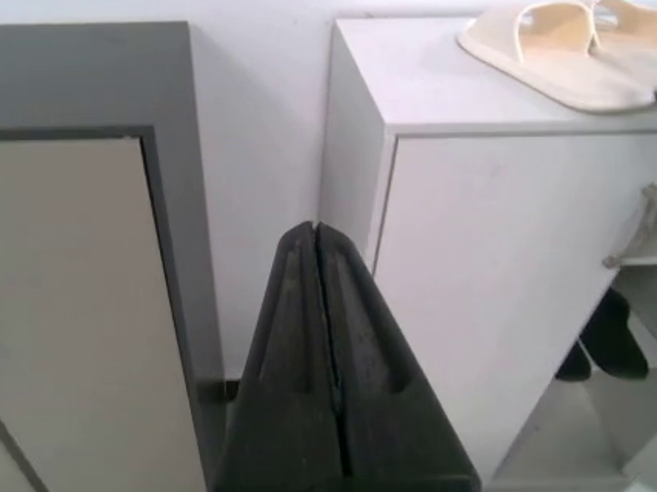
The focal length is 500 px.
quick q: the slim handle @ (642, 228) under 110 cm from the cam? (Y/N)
Y.
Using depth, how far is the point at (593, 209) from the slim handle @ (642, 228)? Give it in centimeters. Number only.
5
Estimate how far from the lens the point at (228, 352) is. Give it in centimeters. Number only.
89
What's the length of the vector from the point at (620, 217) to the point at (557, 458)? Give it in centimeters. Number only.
51
